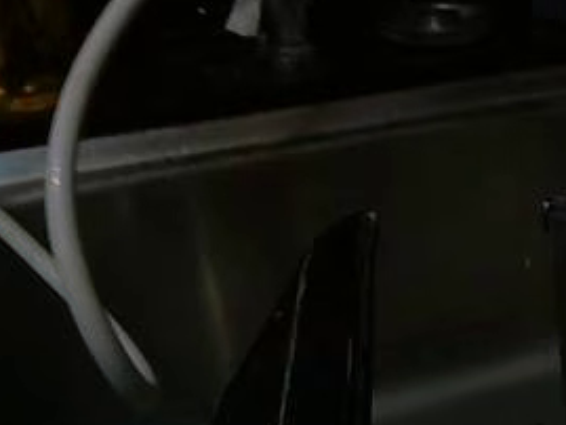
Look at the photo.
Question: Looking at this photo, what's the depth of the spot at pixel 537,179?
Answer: about 20.6 in

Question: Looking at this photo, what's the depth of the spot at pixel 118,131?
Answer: about 19.4 in

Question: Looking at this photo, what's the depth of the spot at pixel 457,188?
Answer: about 20.4 in

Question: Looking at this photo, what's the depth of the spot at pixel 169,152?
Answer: about 19.3 in

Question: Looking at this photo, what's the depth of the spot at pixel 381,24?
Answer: about 21.9 in

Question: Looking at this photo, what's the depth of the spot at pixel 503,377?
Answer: about 22.1 in

